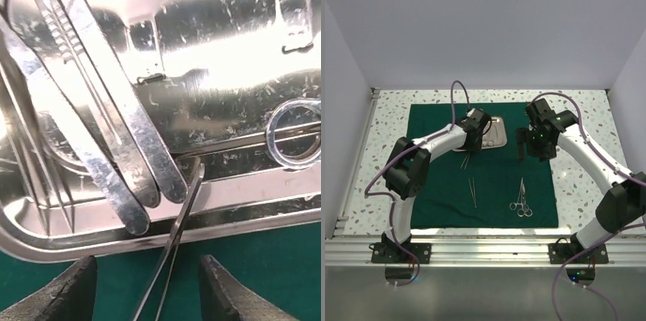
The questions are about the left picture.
Operator: Can you see if the tray located at x=2, y=225 is left of the fingertips?
(1) No
(2) Yes
Robot: 2
Operator: In gripper-forward terms, how far away is the tray located at x=2, y=225 from the tips? Measure in cm.
Robot: 2.5 centimeters
